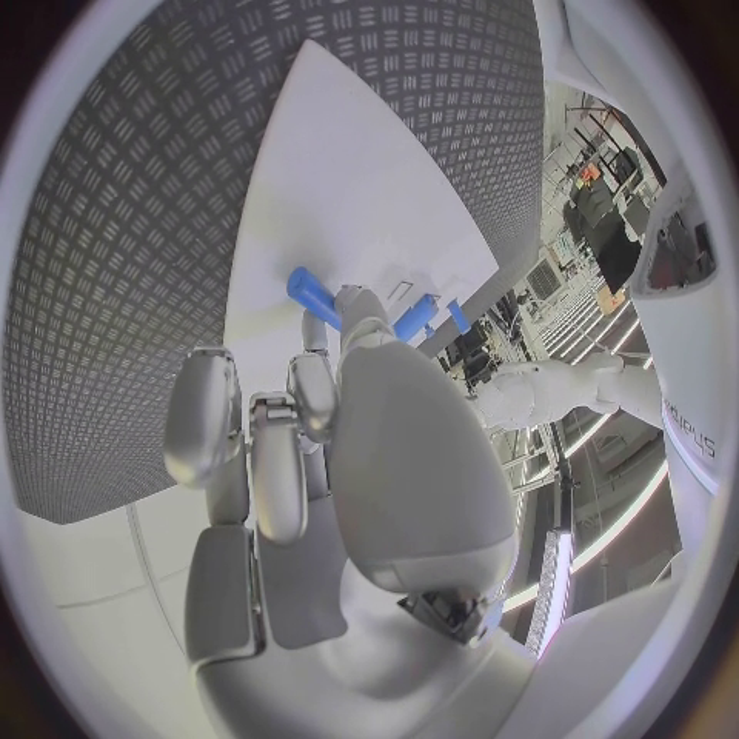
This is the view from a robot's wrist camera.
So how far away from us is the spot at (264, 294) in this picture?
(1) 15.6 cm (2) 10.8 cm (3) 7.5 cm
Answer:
(2)
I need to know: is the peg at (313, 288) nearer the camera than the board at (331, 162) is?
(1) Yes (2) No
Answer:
(2)
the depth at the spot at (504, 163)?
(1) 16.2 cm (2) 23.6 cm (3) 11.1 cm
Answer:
(3)
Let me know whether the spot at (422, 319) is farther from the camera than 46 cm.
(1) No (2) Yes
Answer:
(1)
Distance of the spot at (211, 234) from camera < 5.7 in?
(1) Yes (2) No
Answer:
(1)
